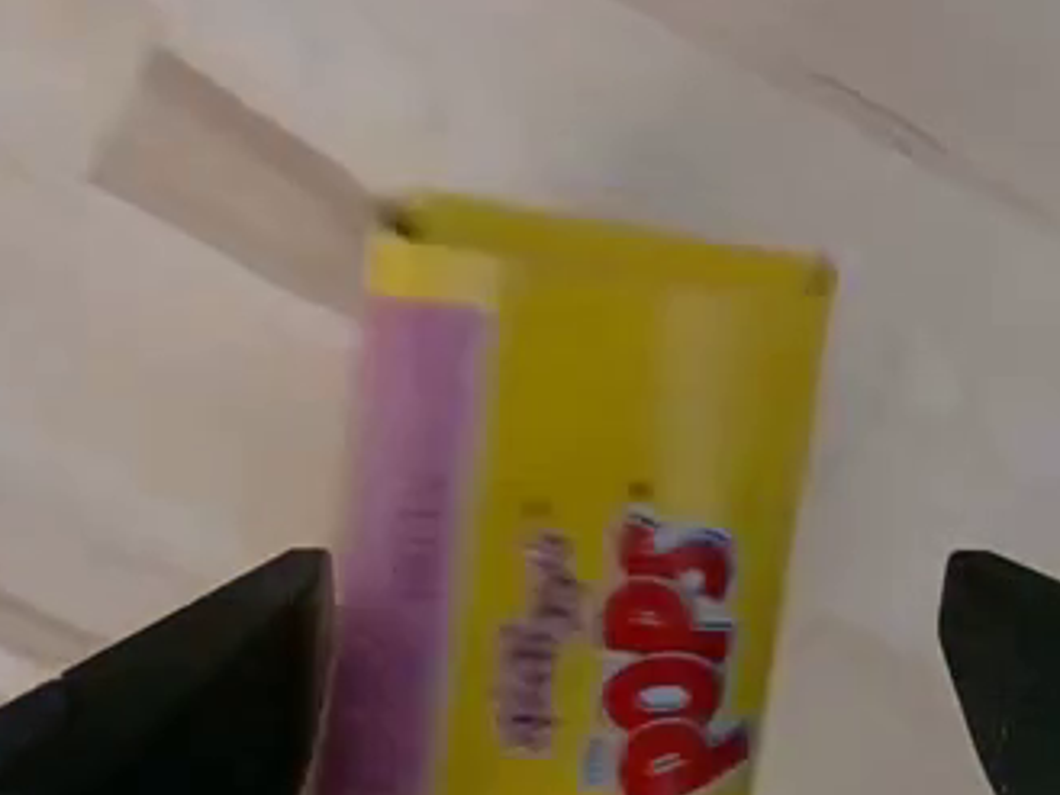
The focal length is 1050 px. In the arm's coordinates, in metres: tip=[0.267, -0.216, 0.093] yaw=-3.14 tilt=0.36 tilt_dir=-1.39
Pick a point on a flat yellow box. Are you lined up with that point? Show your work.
Flat yellow box: pixel (568, 609)
Spot straight below the gripper: (654, 603)
Error right in the picture ≈ -0.008 m
Error up in the picture ≈ 0.003 m
Picture right, in the arm's axes = (cos(yaw), sin(yaw)) = (cos(-3.14), sin(-3.14)) = (-1.000, -0.002)
Picture up, in the arm's axes = (-sin(yaw), cos(yaw)) = (0.002, -1.000)
Move = error right * picture right + error up * picture up = -0.008 * (-1.000, -0.002) + 0.003 * (0.002, -1.000) = (0.008, -0.003) m
Goal = tip + move = (0.267, -0.216) + (0.008, -0.003) = (0.275, -0.219) m
Length of the move = sqrt(0.008^2 + (-0.003)^2) = 0.009 m
Lined up (within 0.02 m)? 0.009 < 0.02, so yes
